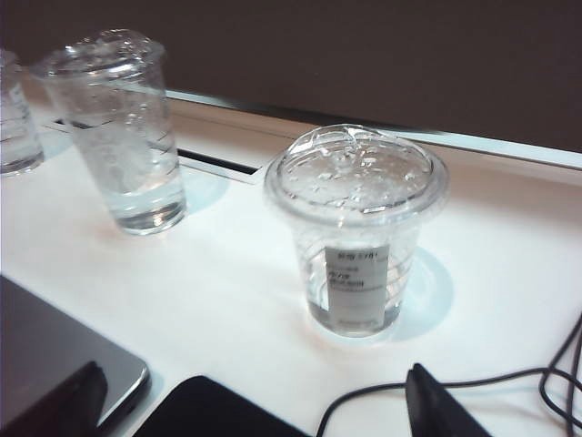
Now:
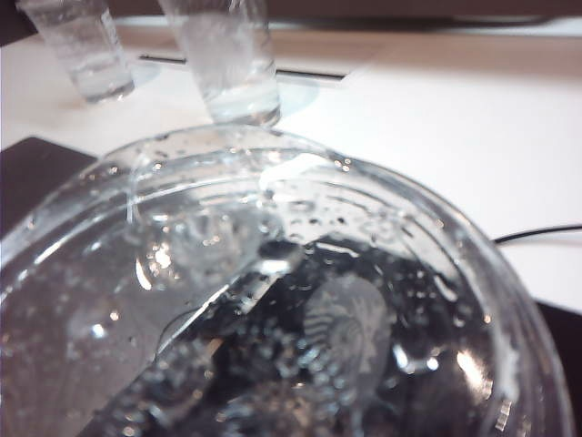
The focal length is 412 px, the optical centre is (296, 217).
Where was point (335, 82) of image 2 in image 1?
[246, 175]
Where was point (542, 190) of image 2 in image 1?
[403, 325]
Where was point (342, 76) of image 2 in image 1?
[254, 169]
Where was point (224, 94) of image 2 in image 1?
[122, 195]
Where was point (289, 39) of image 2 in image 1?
[212, 118]
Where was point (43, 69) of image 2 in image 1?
out of view
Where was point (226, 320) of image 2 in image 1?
out of view
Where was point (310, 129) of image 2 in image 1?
[211, 231]
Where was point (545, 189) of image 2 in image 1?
[406, 325]
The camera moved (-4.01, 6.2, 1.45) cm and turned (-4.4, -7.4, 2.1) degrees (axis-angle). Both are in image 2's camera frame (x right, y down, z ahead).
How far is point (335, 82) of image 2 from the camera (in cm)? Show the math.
In image 1: (246, 175)
Lens distortion: small
Corrected for the turn = (246, 175) rotated by (4.4, 7.4, -2.1) degrees = (297, 144)
Disparity in y = 144 − 82 = 62 px
Pixels from centre = 144 − 217 = -73 px
Depth = (focal length × move down − pixels from centre × move ahead) ÷ disparity = (412 × 6.2 − (-73) × 1.45) ÷ 62 = (2554.4 − (-105.85)) ÷ 62 = 2660.25 ÷ 62 = 42.9 cm
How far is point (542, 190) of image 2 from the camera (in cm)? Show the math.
In image 1: (403, 325)
Lens distortion: small
Corrected for the turn = (403, 325) rotated by (4.4, 7.4, -2.1) degrees = (463, 291)
Disparity in y = 291 − 190 = 101 px
Pixels from centre = 291 − 217 = 74 px
Depth = (focal length × move down − pixels from centre × move ahead) ÷ disparity = (412 × 6.2 − 74 × 1.45) ÷ 101 = (2554.4 − 107.3) ÷ 101 = 2447.1 ÷ 101 = 24.2 cm
